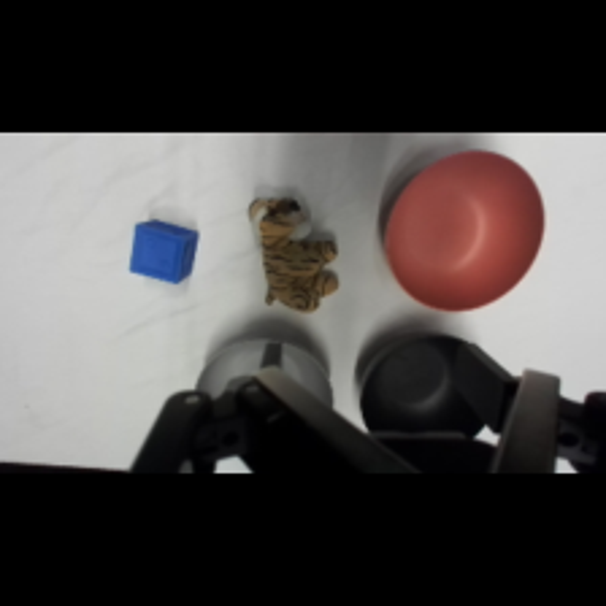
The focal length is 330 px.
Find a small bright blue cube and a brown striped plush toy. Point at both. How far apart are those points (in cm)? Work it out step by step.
Small bright blue cube: pixel (163, 250), depth ~ 37.1 cm
Brown striped plush toy: pixel (296, 274), depth ~ 36.3 cm
Gap in the image plane ~ 15.3 cm
Depth gap = 37.1 - 36.3 = 0.8 cm
Distance = sqrt(gap in the image plane**2 + depth gap**2) = sqrt(15.3**2 + 0.8**2) = 15.3 cm
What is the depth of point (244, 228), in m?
0.413
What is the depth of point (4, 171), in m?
0.386
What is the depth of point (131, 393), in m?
0.474
